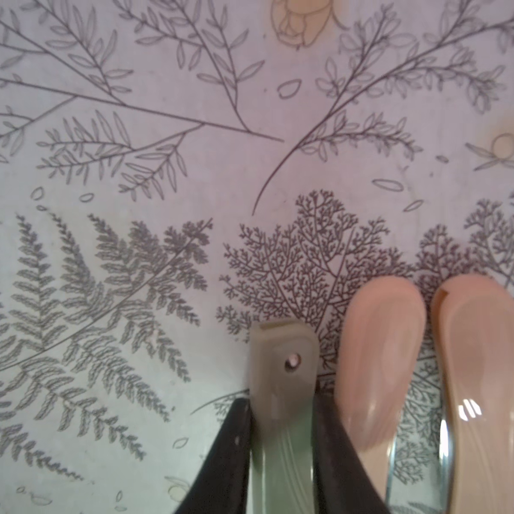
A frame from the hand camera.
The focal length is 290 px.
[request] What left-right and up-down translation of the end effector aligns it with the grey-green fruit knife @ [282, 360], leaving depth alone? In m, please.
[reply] right: 0.000 and up: 0.026
